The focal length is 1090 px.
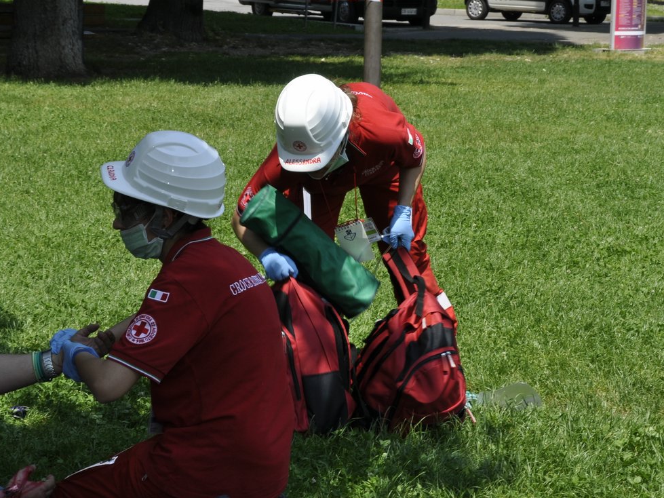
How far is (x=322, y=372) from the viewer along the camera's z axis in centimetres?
411

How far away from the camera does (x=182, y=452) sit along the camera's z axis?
3187 mm

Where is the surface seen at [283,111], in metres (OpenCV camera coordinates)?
(-0.17, -0.50, 3.94)

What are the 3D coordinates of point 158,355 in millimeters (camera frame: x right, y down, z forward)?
(-473, 291, 2984)

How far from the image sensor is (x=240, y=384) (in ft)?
10.4

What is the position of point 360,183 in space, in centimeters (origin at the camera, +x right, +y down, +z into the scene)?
(12, -28, 463)

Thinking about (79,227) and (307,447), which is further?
(79,227)

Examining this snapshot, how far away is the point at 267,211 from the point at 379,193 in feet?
2.90

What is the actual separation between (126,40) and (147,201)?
16.6 meters

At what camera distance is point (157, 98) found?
504 inches

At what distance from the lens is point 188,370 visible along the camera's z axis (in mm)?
3125

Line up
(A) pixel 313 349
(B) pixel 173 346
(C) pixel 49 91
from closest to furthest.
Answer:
(B) pixel 173 346 < (A) pixel 313 349 < (C) pixel 49 91

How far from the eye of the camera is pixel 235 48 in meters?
19.4

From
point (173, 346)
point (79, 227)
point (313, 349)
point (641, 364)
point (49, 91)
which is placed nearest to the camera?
point (173, 346)

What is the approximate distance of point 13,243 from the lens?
273 inches

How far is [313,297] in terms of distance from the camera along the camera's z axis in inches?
164

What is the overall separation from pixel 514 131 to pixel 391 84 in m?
3.91

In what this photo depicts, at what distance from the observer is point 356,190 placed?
15.3ft

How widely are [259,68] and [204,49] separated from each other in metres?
3.15

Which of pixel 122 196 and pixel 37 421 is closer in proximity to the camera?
pixel 122 196

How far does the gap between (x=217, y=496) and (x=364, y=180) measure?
70.5 inches

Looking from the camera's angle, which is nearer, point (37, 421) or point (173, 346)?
point (173, 346)

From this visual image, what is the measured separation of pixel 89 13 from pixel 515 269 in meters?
13.7
